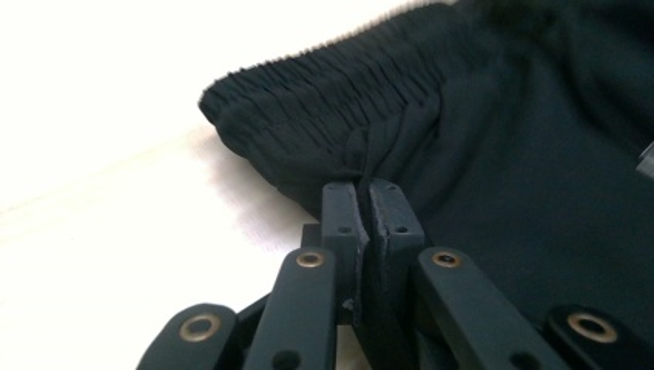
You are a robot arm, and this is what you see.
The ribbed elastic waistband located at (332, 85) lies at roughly 173 millimetres from the camera.
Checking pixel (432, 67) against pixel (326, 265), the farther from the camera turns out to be pixel (432, 67).
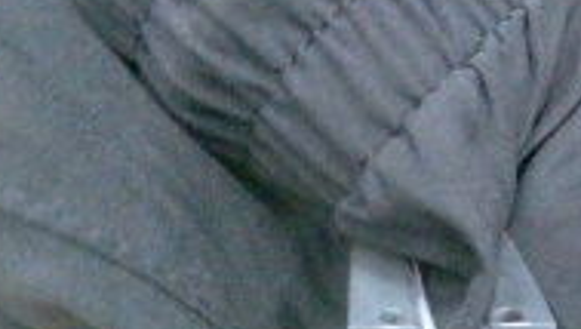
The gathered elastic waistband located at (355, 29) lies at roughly 114 millimetres from the camera.
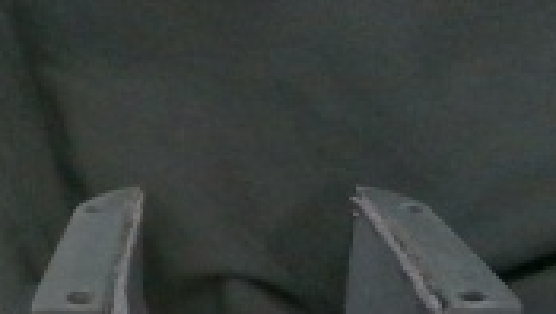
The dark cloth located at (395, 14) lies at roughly 174 millimetres from the camera.
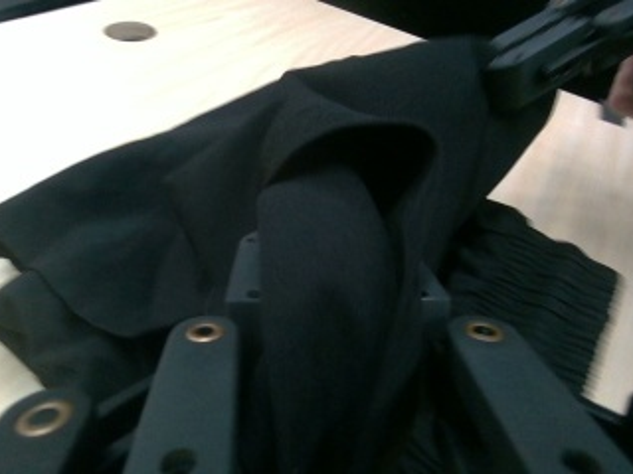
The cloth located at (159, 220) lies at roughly 212 millimetres from the camera.
